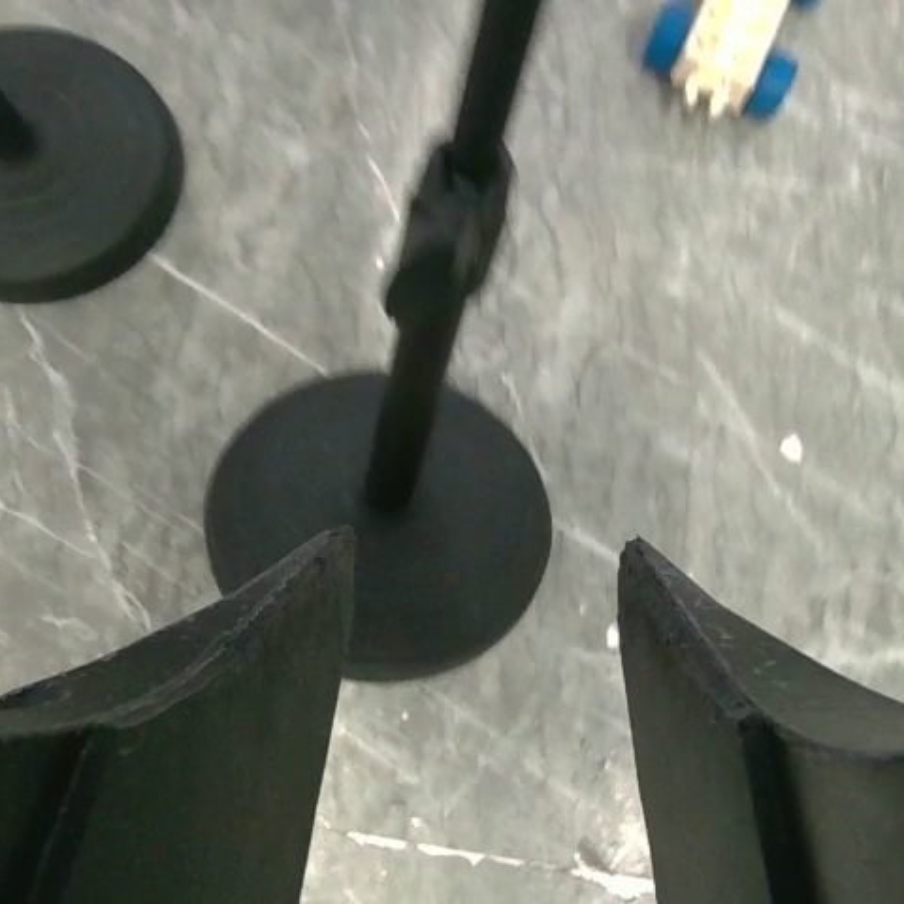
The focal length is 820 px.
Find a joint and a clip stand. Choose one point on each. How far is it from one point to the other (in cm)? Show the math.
Joint: pixel (456, 217), depth ≈ 15.6 cm
Clip stand: pixel (23, 132), depth ≈ 29.2 cm
Gap across the image ≈ 18.2 cm
Depth gap = 29.2 - 15.6 = 13.6 cm
Total distance = √(gap across the image² + depth gap²) = √(18.2² + 13.6²) = 22.7 cm
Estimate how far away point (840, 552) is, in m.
0.324
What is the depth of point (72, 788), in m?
0.056
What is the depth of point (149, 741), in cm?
6.8
